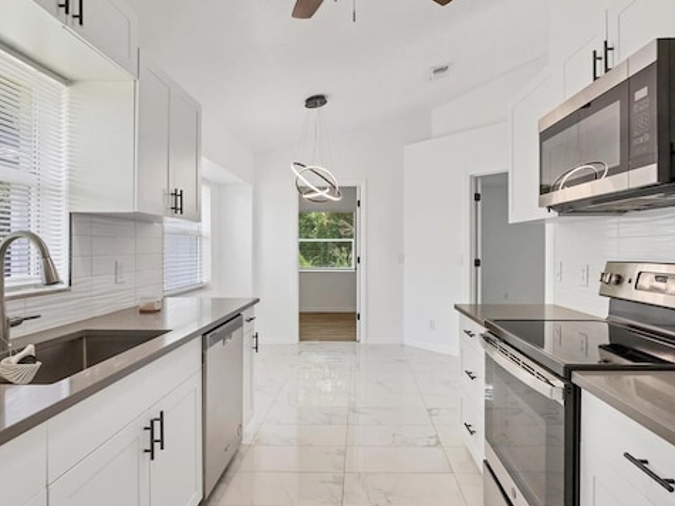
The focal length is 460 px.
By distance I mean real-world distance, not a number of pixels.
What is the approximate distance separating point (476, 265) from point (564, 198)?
318cm

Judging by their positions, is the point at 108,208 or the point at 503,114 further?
the point at 503,114

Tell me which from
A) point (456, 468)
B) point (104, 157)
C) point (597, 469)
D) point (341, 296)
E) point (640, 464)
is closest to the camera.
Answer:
point (640, 464)

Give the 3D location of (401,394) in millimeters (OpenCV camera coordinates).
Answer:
(549, 1202, 3903)

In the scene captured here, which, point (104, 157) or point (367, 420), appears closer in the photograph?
point (104, 157)

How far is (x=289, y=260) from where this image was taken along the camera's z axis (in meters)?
5.92

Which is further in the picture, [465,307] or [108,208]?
[465,307]

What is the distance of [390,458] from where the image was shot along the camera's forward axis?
2.71 metres

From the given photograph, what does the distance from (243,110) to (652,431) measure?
3.97m

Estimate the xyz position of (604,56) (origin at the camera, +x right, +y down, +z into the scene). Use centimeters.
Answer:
(104, -76, 173)

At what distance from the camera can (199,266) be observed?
5.29m

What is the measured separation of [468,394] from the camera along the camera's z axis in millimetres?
2550

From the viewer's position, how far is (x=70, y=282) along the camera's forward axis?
2.22 metres

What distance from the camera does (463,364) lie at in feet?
8.70

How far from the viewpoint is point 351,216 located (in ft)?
28.2

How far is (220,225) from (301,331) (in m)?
2.05

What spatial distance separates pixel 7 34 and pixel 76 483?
1.54 metres

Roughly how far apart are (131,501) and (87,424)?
15.7 inches

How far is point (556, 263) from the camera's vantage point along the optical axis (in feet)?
9.03

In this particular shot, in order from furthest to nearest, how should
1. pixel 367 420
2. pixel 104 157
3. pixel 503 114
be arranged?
pixel 503 114 → pixel 367 420 → pixel 104 157

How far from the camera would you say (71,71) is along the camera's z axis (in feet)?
6.69

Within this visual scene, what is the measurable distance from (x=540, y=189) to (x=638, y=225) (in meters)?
0.44

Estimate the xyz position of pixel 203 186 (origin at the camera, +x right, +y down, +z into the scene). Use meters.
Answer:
(-1.56, -0.78, 5.44)
